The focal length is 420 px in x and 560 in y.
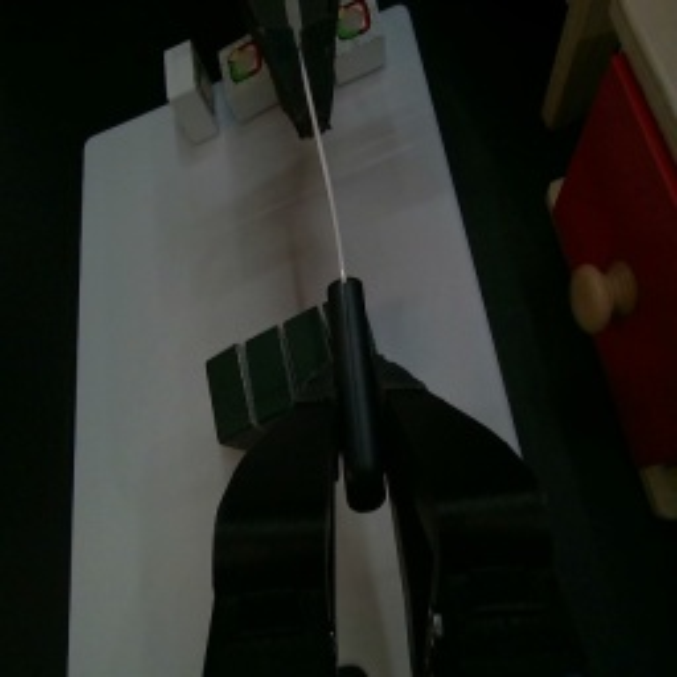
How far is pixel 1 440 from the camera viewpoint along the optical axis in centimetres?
28.5

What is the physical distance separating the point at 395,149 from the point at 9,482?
308 mm

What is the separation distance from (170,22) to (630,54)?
1.198ft

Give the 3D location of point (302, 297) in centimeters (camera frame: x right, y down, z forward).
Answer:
(-2.4, -1.9, 26.5)

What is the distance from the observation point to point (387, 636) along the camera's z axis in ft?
0.672

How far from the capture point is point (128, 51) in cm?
37.0

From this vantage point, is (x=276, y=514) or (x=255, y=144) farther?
(x=255, y=144)

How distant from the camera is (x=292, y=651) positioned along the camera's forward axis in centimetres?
6.5

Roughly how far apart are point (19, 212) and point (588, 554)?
0.439 m

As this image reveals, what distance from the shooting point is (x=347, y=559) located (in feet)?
0.713

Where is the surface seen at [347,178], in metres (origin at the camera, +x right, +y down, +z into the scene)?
(0.005, -0.080, 0.281)

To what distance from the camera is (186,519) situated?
0.242 meters

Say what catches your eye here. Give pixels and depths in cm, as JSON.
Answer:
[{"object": "scored roll", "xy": [260, 387], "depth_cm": 21.4}]

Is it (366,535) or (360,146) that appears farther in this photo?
(360,146)

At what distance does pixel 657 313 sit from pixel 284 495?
16.0 cm

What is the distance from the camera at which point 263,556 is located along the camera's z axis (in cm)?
7.1

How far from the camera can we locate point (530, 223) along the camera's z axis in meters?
0.247

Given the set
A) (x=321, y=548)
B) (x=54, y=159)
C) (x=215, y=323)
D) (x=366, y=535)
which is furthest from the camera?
(x=54, y=159)
